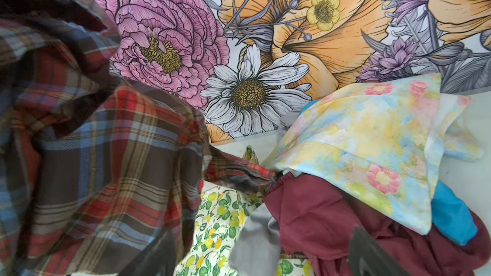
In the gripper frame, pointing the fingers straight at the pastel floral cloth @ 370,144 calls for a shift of 16.8 centimeters right and 8.0 centimeters down.
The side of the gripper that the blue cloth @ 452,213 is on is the right.
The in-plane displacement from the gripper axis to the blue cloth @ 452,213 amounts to 25.2 centimeters right and 13.1 centimeters down.
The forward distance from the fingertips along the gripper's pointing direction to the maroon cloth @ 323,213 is 14.4 centimeters.
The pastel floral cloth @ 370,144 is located 27.3 centimeters from the end effector's fingertips.
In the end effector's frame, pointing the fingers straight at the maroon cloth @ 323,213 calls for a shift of 9.1 centimeters right and 15.3 centimeters down.
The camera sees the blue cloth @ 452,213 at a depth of 26.6 centimeters.
